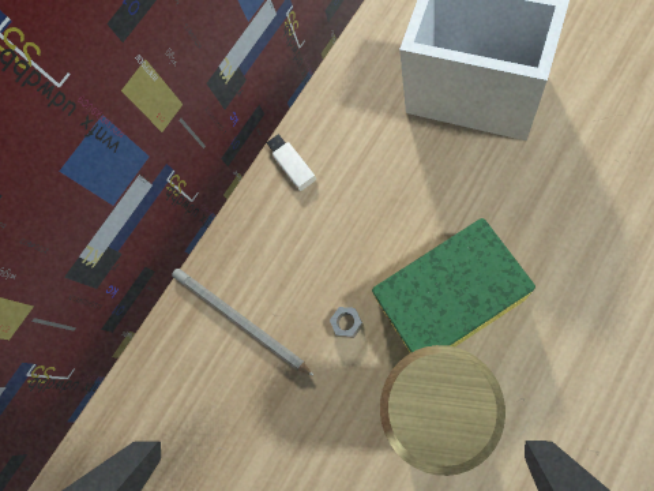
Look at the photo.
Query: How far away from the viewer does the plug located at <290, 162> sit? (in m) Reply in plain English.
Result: From the viewpoint of this photo, the plug located at <290, 162> is 0.411 m away.
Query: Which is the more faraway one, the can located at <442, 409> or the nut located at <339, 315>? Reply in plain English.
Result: In this photo, of the can located at <442, 409> and the nut located at <339, 315>, the more distant one is the nut.
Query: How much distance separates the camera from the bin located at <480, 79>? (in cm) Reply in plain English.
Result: From the lens, the bin located at <480, 79> is about 34.1 cm away.
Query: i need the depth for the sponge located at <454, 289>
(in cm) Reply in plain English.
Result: The range from the camera to the sponge located at <454, 289> is 33.1 cm.
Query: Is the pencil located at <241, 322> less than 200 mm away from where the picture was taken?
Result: Nope
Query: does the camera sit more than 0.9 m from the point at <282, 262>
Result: Nope
